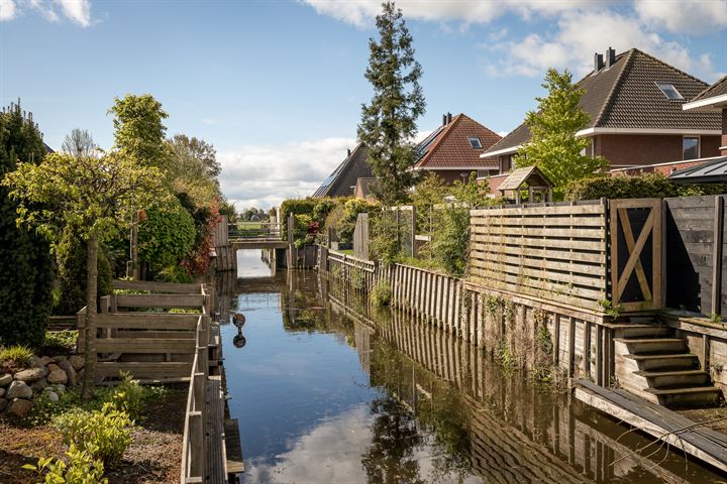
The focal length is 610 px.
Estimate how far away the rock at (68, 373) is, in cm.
932.8
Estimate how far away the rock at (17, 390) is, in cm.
798.4
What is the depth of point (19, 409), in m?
7.828
